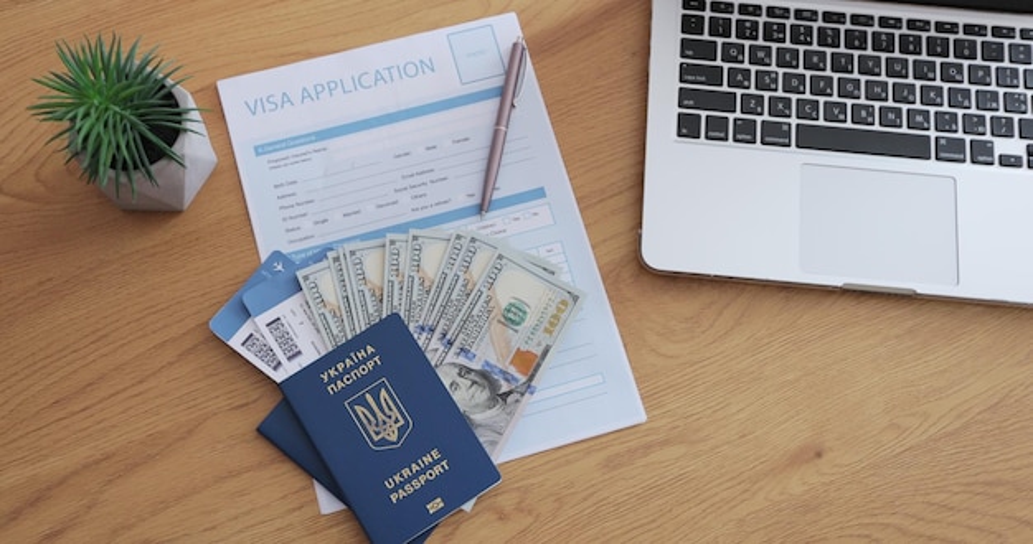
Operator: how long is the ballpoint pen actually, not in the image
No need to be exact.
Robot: approximately 12 centimeters
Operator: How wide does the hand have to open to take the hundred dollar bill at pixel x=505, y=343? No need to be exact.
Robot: approximately 6 centimeters
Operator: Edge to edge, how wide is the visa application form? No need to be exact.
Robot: approximately 21 centimeters
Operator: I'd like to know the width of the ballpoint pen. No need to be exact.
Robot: approximately 1 centimeter
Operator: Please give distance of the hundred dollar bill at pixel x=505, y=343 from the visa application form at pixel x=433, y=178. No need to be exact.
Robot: approximately 12 centimeters
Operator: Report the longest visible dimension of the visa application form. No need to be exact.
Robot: approximately 34 centimeters
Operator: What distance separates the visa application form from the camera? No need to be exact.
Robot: approximately 105 centimeters
